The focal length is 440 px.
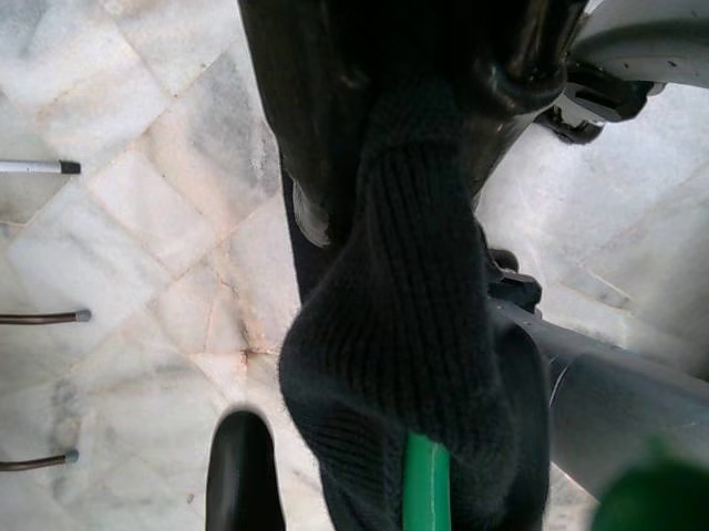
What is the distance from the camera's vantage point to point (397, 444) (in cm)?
6.0

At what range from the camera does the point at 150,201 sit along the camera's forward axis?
2.696 ft

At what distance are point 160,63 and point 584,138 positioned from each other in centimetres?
70.1

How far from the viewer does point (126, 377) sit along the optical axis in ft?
3.085

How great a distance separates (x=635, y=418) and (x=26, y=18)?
3.352 feet

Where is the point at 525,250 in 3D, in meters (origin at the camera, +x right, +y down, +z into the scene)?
(0.288, -0.040, 0.737)

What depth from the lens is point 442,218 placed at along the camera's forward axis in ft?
0.177

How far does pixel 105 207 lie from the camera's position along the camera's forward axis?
0.835 meters

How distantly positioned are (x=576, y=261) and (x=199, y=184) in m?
0.673

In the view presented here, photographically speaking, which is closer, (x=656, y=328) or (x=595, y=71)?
(x=595, y=71)

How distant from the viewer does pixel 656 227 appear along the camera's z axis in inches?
27.72

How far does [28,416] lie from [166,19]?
0.916 m

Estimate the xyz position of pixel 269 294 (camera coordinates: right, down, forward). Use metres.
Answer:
(-0.162, 0.040, 0.846)

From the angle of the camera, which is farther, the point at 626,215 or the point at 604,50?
the point at 626,215

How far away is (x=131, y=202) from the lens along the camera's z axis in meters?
0.827

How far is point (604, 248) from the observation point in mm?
722

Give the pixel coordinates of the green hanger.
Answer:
[421,487]

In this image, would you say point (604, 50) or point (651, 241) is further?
point (651, 241)
